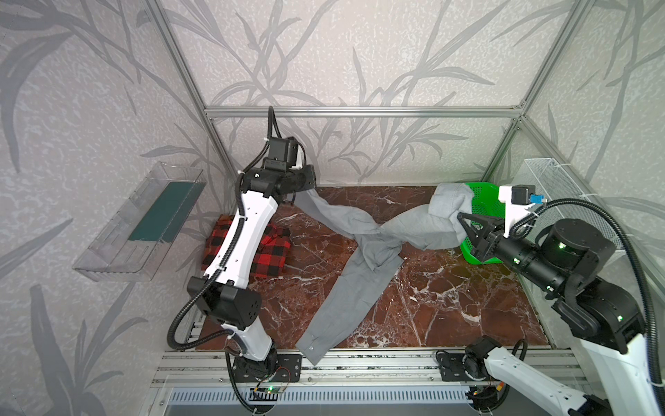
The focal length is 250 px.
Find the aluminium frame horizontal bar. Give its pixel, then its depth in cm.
(209, 110), 96.4 cm
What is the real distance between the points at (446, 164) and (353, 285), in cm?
72.5
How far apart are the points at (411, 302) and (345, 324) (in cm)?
24.0
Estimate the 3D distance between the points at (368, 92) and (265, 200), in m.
0.65
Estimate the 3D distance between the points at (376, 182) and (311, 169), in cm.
65.3
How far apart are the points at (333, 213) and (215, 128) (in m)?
0.62
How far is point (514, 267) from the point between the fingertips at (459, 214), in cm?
14.5
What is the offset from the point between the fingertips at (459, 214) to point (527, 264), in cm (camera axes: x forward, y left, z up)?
-12.2, -6.2, -8.1
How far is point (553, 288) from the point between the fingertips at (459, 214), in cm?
20.4
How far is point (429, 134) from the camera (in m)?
1.08
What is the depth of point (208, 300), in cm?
44.8
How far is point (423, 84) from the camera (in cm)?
92.1
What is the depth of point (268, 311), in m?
0.87
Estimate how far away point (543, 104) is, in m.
0.89
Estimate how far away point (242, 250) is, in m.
0.46
